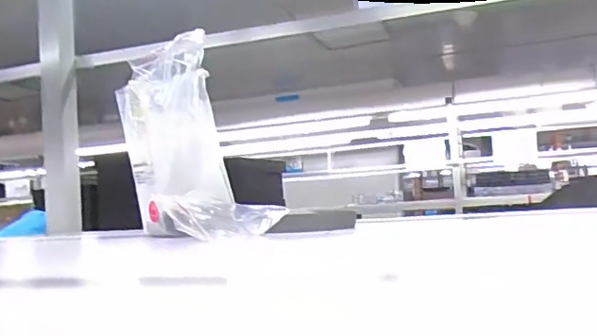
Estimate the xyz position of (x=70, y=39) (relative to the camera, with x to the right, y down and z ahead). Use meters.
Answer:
(-0.385, -0.218, 0.937)

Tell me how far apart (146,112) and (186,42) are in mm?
92

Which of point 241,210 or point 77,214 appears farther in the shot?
point 77,214

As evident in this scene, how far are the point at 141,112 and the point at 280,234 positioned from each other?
0.215m

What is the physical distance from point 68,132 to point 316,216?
0.508 metres

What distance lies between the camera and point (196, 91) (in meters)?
0.649

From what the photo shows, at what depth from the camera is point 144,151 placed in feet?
2.107

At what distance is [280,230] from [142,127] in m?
0.202

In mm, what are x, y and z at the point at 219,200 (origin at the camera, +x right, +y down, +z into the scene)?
(-96, 40, 675)

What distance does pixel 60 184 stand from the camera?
2.944 ft

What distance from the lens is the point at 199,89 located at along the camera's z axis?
0.652 m

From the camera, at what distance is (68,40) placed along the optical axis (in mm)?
931

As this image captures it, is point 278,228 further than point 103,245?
No

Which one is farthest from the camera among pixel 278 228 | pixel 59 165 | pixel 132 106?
pixel 59 165

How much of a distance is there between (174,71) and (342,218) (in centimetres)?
25.0

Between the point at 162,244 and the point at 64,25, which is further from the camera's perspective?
the point at 64,25

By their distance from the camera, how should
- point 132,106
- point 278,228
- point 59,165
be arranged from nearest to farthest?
1. point 278,228
2. point 132,106
3. point 59,165

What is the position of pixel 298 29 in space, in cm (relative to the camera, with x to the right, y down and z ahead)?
(0.1, -28.0, 112.4)

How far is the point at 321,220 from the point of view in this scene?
0.621m

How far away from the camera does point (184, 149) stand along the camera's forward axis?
0.633 metres

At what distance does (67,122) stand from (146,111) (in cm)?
35.5

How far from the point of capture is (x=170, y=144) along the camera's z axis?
615mm

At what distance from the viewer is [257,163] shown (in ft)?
9.631
